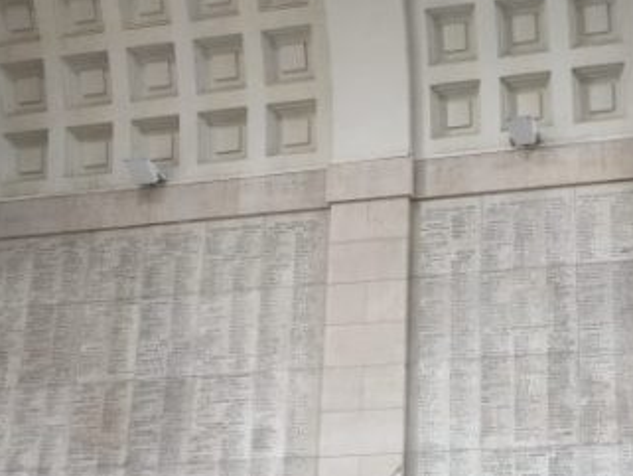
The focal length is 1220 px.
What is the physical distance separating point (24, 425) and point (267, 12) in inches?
220

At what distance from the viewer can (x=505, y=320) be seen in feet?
42.4

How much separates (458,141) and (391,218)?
127 centimetres

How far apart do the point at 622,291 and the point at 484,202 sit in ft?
6.28

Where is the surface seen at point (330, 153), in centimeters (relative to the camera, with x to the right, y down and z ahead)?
(17, -99, 1445)

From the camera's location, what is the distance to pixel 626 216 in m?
13.0

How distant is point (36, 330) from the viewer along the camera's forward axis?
578 inches

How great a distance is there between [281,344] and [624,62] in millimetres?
4998

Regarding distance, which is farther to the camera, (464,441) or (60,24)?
(60,24)

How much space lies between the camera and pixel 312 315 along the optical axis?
13.7 meters

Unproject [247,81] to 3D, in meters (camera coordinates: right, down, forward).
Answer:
(-0.81, -1.86, 14.99)

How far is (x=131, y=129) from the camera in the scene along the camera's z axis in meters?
15.3

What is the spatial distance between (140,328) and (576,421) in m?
5.17

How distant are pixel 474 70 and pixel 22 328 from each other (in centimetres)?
611

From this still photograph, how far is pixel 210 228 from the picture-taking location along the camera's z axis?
573 inches

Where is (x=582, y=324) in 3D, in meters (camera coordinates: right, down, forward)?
(2.81, 0.91, 12.63)

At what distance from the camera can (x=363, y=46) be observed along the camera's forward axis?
14295 millimetres

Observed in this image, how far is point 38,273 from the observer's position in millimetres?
15002

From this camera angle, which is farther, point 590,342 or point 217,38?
point 217,38

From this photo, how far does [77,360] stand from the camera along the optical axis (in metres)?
14.3
